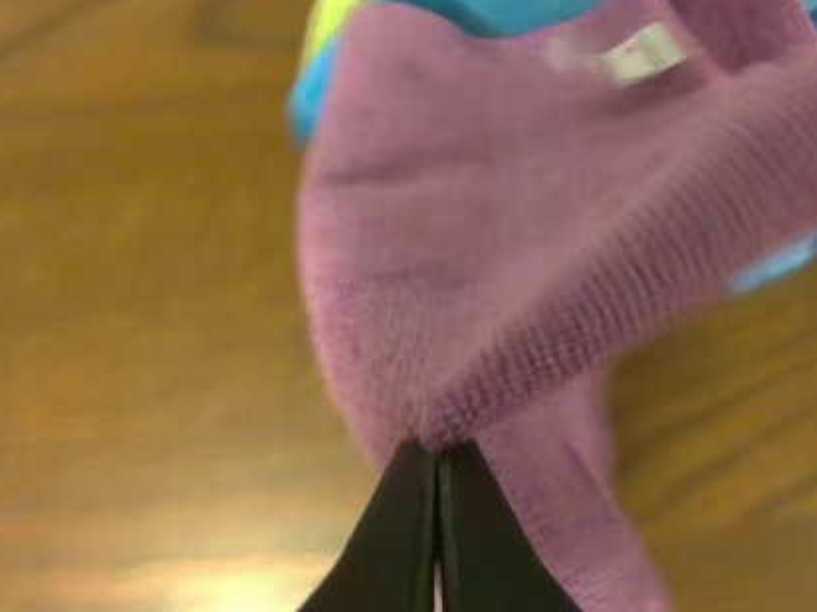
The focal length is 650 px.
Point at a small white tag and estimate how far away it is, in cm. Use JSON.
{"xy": [651, 54], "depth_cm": 22.8}
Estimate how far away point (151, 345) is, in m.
0.286
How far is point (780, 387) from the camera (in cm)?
26.8
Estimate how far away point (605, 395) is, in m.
0.271
